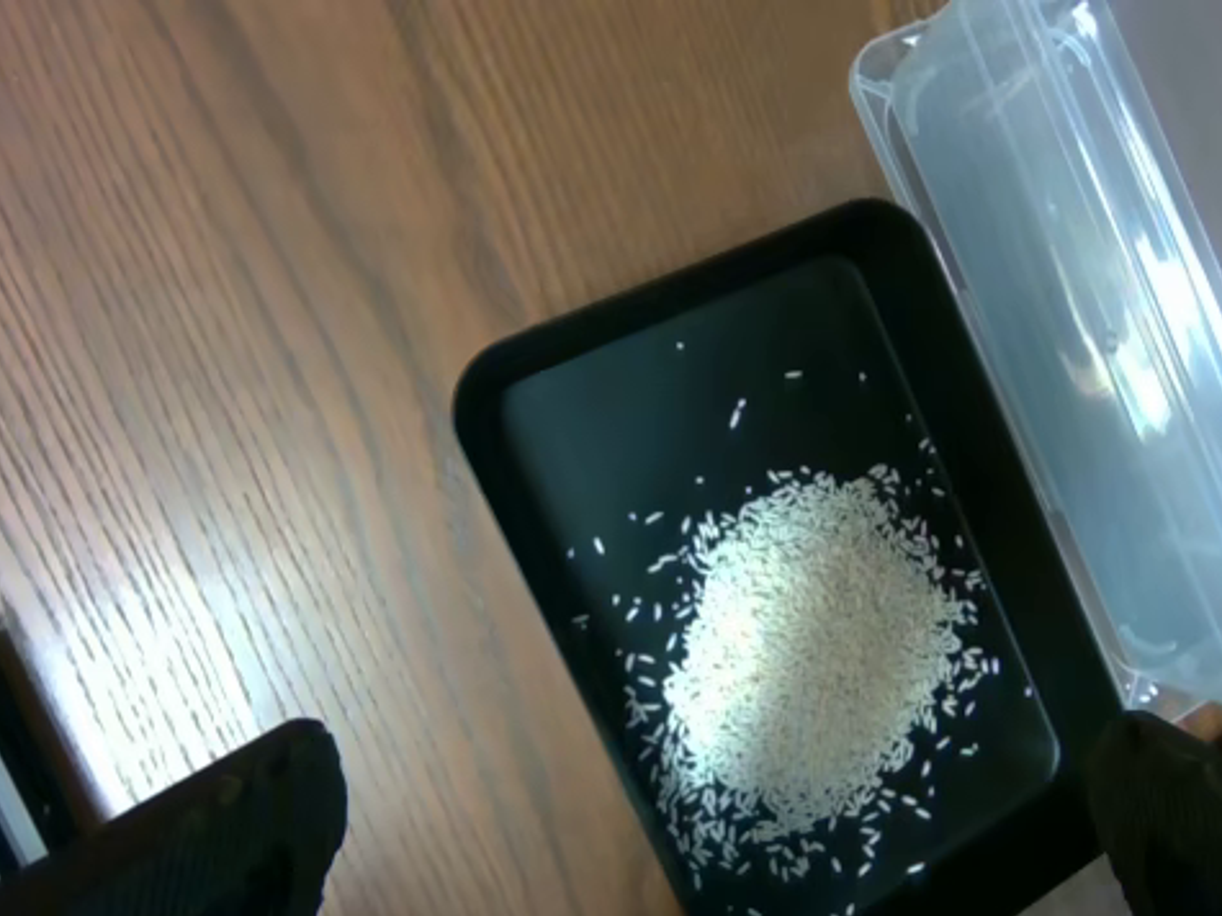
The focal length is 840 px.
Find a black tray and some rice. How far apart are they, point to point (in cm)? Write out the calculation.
Black tray: at (549, 441), depth ≈ 30.6 cm
Rice: at (811, 654), depth ≈ 33.1 cm
Gap in the image plane ≈ 13.0 cm
Depth gap = 33.1 - 30.6 = 2.5 cm
Total distance = sqrt(gap in the image plane^2 + depth gap^2) = sqrt(13.0^2 + 2.5^2) = 13.2 cm
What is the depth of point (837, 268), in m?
0.34
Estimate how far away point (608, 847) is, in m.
0.31
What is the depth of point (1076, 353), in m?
0.31
